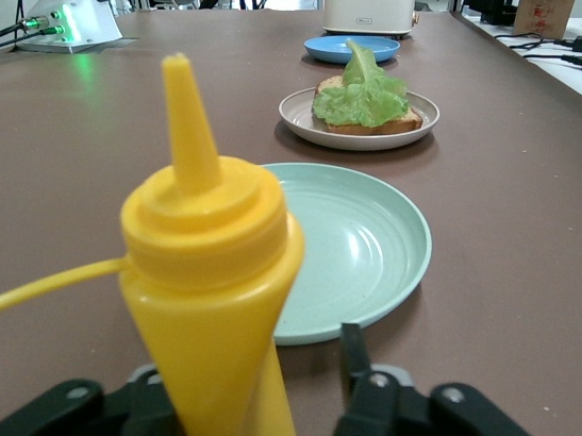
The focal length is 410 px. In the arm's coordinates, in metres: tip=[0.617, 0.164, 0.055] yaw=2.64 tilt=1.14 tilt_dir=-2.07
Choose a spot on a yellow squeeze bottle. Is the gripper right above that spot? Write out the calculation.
Yellow squeeze bottle: at (215, 240)
Going straight down, the gripper lands at: (288, 428)
Gap right in the picture ≈ -0.007 m
Gap up in the picture ≈ -0.044 m (as if seen from straight overhead; perspective puts the point's pixel above the landing spot)
Picture right, in the arm's axes = (cos(yaw), sin(yaw)) = (cos(2.64), sin(2.64)) = (-0.877, 0.481)
Picture up, in the arm's axes = (-sin(yaw), cos(yaw)) = (-0.481, -0.877)
Move = gap right × picture right + gap up × picture up = -0.007 × (-0.877, 0.481) + (-0.044) × (-0.481, -0.877) = (0.027, 0.035) m
New position = tip + move = (0.617, 0.164) + (0.027, 0.035) = (0.644, 0.199) m
Distance to move = √(0.027² + 0.035²) = 0.044 m
Lined up (within 0.02 m)? 0.044 ≥ 0.02, so no
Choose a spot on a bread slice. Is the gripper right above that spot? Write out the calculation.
Bread slice: at (409, 122)
Going straight down, the gripper lands at: (288, 428)
Gap right in the picture ≈ 0.133 m
Gap up in the picture ≈ 0.348 m
Picture right, in the arm's axes = (cos(yaw), sin(yaw)) = (cos(2.64), sin(2.64)) = (-0.877, 0.481)
Picture up, in the arm's axes = (-sin(yaw), cos(yaw)) = (-0.481, -0.877)
Move = gap right × picture right + gap up × picture up = 0.133 × (-0.877, 0.481) + 0.348 × (-0.481, -0.877) = (-0.284, -0.241) m
New position = tip + move = (0.617, 0.164) + (-0.284, -0.241) = (0.333, -0.077) m
Distance to move = √((-0.284)² + (-0.241)²) = 0.372 m
Lined up (within 0.02 m)? 0.372 ≥ 0.02, so no
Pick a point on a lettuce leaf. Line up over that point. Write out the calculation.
Lettuce leaf: at (371, 97)
Going straight down, the gripper lands at: (288, 428)
Gap right in the picture ≈ 0.090 m
Gap up in the picture ≈ 0.365 m
Picture right, in the arm's axes = (cos(yaw), sin(yaw)) = (cos(2.64), sin(2.64)) = (-0.877, 0.481)
Picture up, in the arm's axes = (-sin(yaw), cos(yaw)) = (-0.481, -0.877)
Move = gap right × picture right + gap up × picture up = 0.090 × (-0.877, 0.481) + 0.365 × (-0.481, -0.877) = (-0.254, -0.277) m
New position = tip + move = (0.617, 0.164) + (-0.254, -0.277) = (0.363, -0.113) m
Distance to move = √((-0.254)² + (-0.277)²) = 0.376 m
Lined up before moving (within 0.02 m)? 0.376 ≥ 0.02, so no
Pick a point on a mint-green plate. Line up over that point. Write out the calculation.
Mint-green plate: at (368, 239)
Going straight down, the gripper lands at: (288, 428)
Gap right in the picture ≈ 0.057 m
Gap up in the picture ≈ 0.140 m
Picture right, in the arm's axes = (cos(yaw), sin(yaw)) = (cos(2.64), sin(2.64)) = (-0.877, 0.481)
Picture up, in the arm's axes = (-sin(yaw), cos(yaw)) = (-0.481, -0.877)
Move = gap right × picture right + gap up × picture up = 0.057 × (-0.877, 0.481) + 0.140 × (-0.481, -0.877) = (-0.117, -0.095) m
New position = tip + move = (0.617, 0.164) + (-0.117, -0.095) = (0.500, 0.069) m
Distance to move = √((-0.117)² + (-0.095)²) = 0.151 m
Lined up before moving (within 0.02 m)? 0.151 ≥ 0.02, so no
